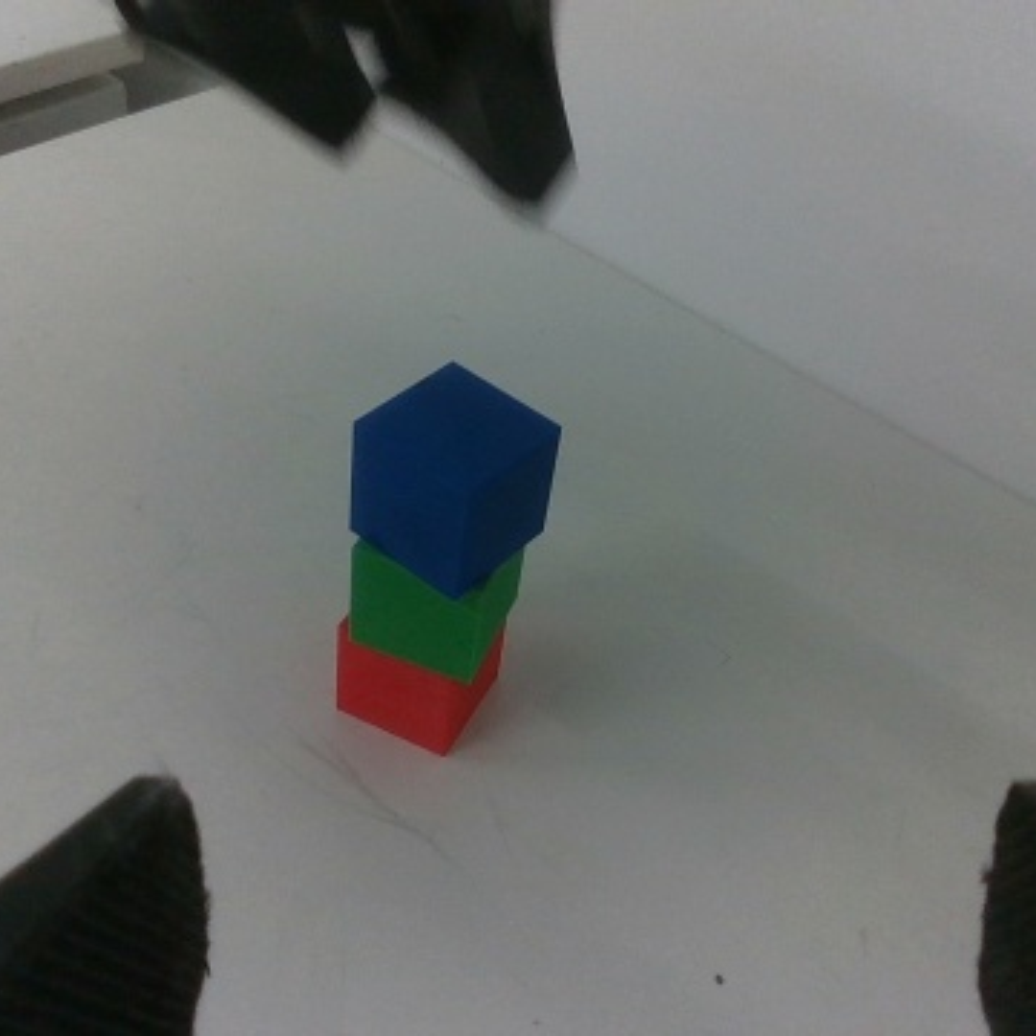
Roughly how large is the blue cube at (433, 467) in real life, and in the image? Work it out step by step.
Real span ≈ 7.7 cm
Opposite edges: (357, 421), (539, 532)
Apparent span = √((539 − 357)² + (532 − 421)²) = 213 px
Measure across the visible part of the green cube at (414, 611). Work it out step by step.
Real span ≈ 5.7 cm
Opposite edges: (353, 608), (505, 616)
Apparent span = √((505 − 353)² + (616 − 608)²) = 152 px
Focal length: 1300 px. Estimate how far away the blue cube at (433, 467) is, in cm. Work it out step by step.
Depth = focal length × real span ÷ apparent span = 1300 × 7.7 ÷ 213 = 47.0 cm
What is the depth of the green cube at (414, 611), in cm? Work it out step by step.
Depth = focal length × real span ÷ apparent span = 1300 × 5.7 ÷ 152 = 48.8 cm
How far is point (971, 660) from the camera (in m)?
0.60
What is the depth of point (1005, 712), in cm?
57.6
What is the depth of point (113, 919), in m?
0.10
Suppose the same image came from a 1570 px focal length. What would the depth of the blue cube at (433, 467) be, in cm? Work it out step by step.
Depth = focal length × real span ÷ apparent span = 1570 × 7.7 ÷ 213 = 56.8 cm
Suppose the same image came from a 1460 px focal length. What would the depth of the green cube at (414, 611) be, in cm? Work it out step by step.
Depth = focal length × real span ÷ apparent span = 1460 × 5.7 ÷ 152 = 54.8 cm
